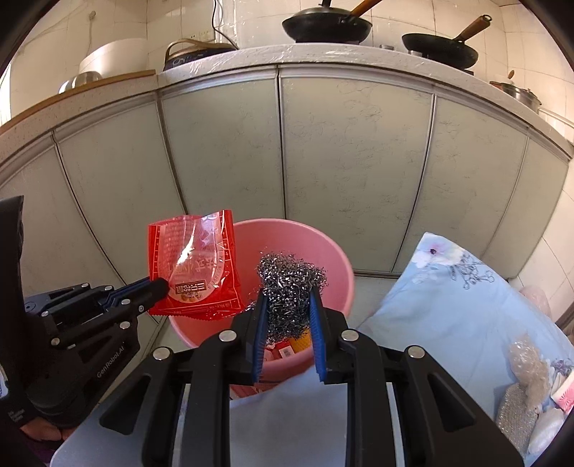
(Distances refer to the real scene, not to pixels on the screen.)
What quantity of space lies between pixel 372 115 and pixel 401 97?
9.3cm

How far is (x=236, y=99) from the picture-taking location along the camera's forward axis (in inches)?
19.19

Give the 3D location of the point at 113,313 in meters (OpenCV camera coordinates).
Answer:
(-0.109, 0.048, 0.100)

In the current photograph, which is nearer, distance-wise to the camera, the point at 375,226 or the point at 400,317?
the point at 400,317

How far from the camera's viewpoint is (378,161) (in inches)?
20.86

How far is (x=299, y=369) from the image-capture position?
17.9cm

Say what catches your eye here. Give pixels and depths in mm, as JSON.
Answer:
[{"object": "wrapper", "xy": [195, 266], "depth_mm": 173}, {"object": "steel wool ball", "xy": [290, 283], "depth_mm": 121}, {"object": "light blue floral cloth", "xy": [448, 305], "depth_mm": 205}]

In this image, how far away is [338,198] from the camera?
62.8 cm

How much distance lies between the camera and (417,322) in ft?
0.643

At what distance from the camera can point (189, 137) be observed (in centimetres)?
57.7

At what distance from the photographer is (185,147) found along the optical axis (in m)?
0.600

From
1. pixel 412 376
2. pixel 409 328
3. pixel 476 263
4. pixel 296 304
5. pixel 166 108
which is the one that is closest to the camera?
pixel 412 376

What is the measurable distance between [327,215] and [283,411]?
58.8 cm

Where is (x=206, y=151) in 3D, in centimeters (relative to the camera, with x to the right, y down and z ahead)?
(-24.8, -26.1, 60.0)

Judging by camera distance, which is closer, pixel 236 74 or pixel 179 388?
pixel 179 388

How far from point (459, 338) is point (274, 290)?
0.222m

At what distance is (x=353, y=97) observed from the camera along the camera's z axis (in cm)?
43.7

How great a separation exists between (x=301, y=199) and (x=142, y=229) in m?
0.494
